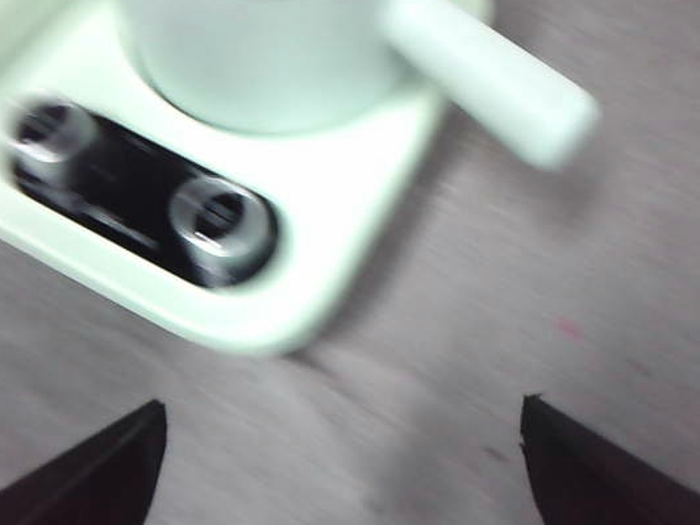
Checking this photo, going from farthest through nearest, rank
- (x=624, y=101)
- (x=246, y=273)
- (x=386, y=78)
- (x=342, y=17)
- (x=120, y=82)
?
(x=624, y=101) > (x=120, y=82) > (x=386, y=78) > (x=246, y=273) > (x=342, y=17)

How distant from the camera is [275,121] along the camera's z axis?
27.0cm

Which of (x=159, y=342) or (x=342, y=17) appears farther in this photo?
(x=159, y=342)

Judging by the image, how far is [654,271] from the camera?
1.056ft

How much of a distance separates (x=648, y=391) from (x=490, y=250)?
10.3cm

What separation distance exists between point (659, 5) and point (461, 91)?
27.4 cm

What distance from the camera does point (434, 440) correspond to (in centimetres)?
27.5

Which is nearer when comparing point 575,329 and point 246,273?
point 246,273

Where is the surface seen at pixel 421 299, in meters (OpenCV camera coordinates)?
(0.037, 0.019, 0.308)

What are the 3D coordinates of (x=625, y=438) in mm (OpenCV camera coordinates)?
(130, 83, 280)

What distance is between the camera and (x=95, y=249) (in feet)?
0.815

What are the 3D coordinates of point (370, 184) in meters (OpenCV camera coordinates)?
(0.009, -0.036, 0.272)

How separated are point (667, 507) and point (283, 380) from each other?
0.721 feet

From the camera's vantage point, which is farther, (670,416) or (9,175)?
(670,416)

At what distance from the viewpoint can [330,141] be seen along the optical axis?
28.0cm

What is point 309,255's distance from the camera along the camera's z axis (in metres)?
0.253

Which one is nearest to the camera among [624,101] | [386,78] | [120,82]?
[386,78]

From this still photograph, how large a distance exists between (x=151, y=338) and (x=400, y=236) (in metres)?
0.139

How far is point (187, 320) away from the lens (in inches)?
9.30

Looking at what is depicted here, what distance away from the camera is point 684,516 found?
7.6cm

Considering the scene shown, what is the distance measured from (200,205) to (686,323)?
9.83 inches

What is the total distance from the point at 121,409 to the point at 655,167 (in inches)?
12.64

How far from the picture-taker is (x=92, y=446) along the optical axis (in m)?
0.099
